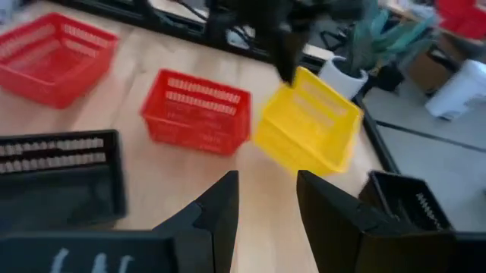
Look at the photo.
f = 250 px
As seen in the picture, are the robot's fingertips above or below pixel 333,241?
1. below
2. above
2. above
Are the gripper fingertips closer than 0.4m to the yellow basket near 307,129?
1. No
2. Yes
2. Yes
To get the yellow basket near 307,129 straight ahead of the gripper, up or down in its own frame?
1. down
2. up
1. down
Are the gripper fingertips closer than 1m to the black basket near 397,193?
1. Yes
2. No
1. Yes
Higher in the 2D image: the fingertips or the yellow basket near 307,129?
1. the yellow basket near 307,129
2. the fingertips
1. the yellow basket near 307,129
